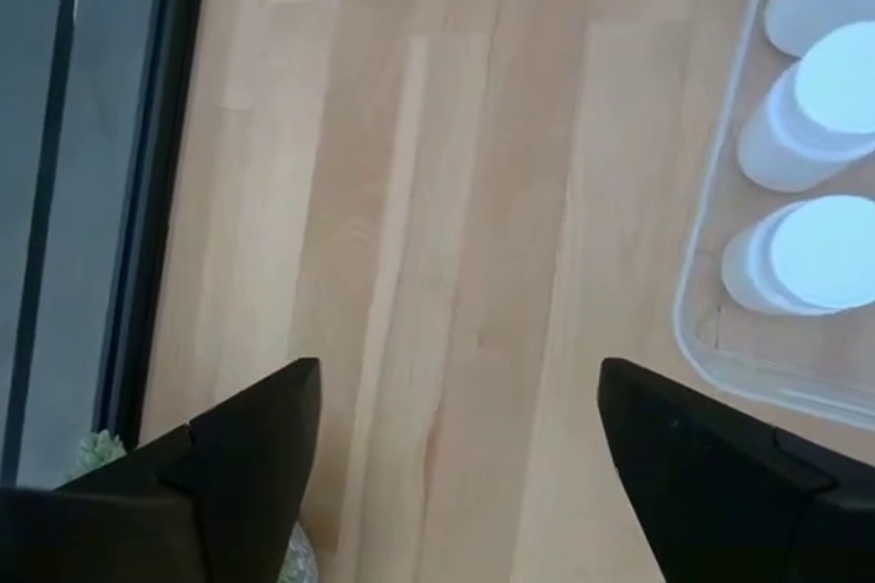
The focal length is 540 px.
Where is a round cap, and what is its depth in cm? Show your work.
Location: (840, 252)
Endpoints: (839, 196), (839, 309)
Size in the image = 309 - 196 = 113 px
True size ~ 3.4 cm
Depth = focal length * true size / size in the image = 540 * 3.4 / 113 = 16.2 cm
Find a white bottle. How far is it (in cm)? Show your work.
Location: (855, 87)
Endpoints: (796, 63), (874, 151)
Size in the image = sqrt((874 - 796)**2 + (151 - 63)**2) = 118 px
True size ~ 3.9 cm
Depth = focal length * true size / size in the image = 540 * 3.9 / 118 = 17.8 cm
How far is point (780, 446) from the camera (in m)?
0.069
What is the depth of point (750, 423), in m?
0.077
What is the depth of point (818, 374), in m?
0.224
